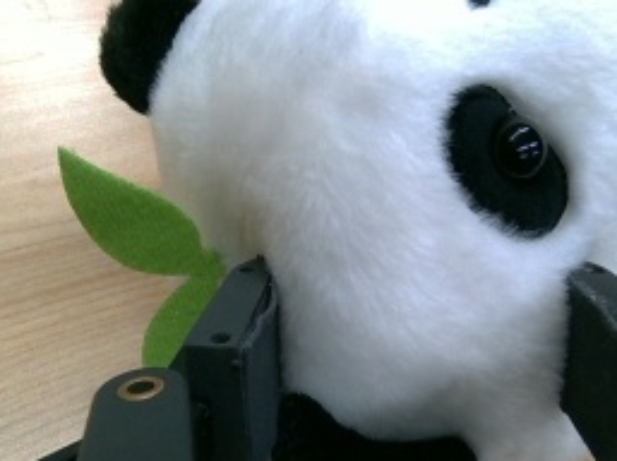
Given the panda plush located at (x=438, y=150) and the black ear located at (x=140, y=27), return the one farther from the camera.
the black ear
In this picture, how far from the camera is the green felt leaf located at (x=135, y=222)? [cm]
11 cm
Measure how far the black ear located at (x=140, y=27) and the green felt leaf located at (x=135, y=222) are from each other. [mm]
39 mm
